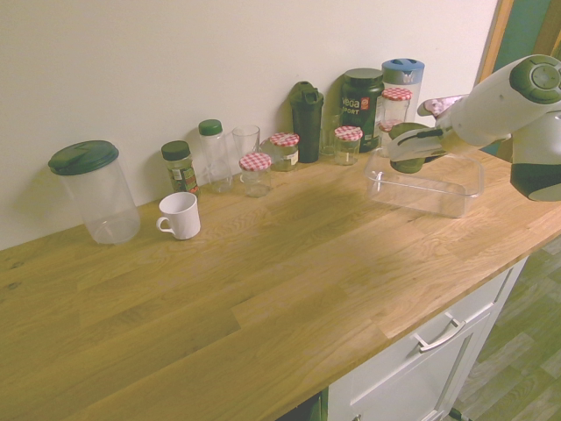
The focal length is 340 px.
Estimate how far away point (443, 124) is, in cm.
56.7
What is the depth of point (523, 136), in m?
0.503
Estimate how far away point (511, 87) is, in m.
0.441
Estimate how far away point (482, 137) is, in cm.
52.7
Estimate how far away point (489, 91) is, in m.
0.469
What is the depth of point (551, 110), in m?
0.478
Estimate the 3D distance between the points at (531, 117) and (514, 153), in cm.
8.0
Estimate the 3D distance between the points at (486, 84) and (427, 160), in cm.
28.0
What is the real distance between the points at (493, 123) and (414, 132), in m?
0.129
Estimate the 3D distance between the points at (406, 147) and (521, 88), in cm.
19.1
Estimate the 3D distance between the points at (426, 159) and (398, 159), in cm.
15.0
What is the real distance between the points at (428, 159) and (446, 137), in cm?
18.3
